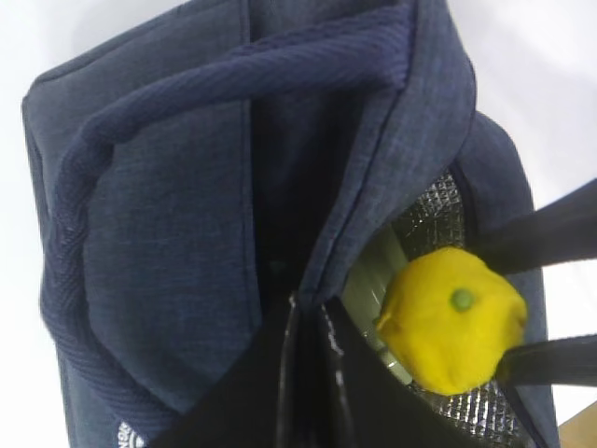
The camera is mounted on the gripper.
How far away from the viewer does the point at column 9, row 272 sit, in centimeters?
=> Close to 19.0cm.
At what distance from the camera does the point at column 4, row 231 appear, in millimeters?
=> Looks like 188mm.
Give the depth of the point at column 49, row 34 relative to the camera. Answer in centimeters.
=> It's about 20.3cm away.
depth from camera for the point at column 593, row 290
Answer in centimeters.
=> Close to 32.7cm.
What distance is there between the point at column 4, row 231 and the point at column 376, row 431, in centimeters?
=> Close to 17.9cm.
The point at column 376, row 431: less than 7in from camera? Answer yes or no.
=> Yes
